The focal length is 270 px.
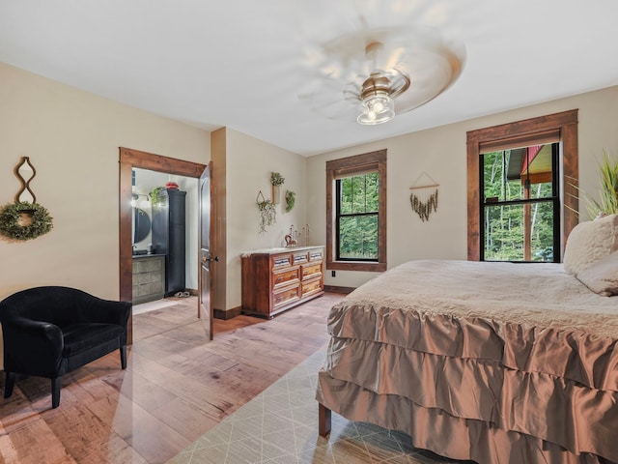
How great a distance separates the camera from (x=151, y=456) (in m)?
1.42

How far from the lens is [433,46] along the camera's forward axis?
213 cm

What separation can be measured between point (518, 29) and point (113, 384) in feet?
13.5

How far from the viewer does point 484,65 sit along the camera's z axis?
7.95 feet

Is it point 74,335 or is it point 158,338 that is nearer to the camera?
point 74,335

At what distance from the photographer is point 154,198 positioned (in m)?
5.05

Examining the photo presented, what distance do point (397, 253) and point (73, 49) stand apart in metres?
4.36

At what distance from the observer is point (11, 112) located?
2270 mm

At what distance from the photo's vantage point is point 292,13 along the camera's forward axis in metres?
1.80

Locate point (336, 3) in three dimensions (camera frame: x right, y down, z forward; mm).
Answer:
(177, -1469, 1727)

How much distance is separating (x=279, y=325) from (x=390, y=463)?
2.20 meters

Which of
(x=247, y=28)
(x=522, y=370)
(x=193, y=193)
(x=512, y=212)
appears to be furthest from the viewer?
(x=193, y=193)

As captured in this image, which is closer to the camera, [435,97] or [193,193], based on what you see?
[435,97]

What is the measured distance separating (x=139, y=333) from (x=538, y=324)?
368 centimetres

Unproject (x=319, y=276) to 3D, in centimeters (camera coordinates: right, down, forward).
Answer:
(18, 80, 479)

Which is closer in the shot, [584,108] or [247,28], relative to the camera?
[247,28]

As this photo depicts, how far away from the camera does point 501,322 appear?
1.06 metres

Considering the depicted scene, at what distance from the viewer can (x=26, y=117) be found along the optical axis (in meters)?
2.35

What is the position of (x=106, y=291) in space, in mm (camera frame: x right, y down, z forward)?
(-2137, 627, 2836)

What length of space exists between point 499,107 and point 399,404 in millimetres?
3675

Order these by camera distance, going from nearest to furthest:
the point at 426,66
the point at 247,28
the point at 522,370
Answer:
the point at 522,370 < the point at 247,28 < the point at 426,66

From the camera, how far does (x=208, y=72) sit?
8.14 feet

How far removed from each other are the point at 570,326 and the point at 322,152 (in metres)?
4.62
